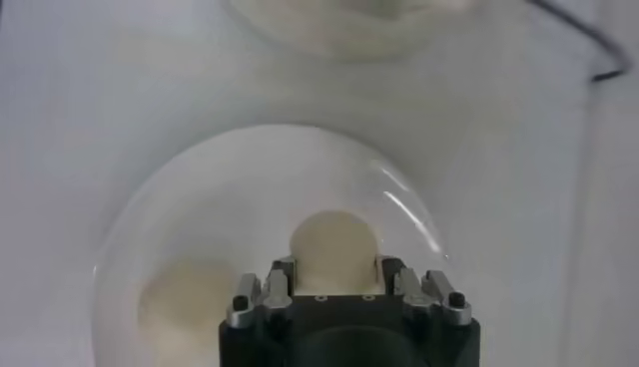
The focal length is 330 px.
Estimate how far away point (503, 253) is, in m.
0.342
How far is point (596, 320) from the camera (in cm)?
36.9
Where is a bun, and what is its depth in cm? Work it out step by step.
Location: (334, 240)
Opposite edges: (295, 259), (377, 249)
Apparent size = √((377 − 295)² + (259 − 249)²) = 83 px
Real size ≈ 5.4 cm
Distance from the camera = focal length × real size / apparent size = 330 × 5.4 / 83 = 21.5 cm
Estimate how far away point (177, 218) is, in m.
0.268
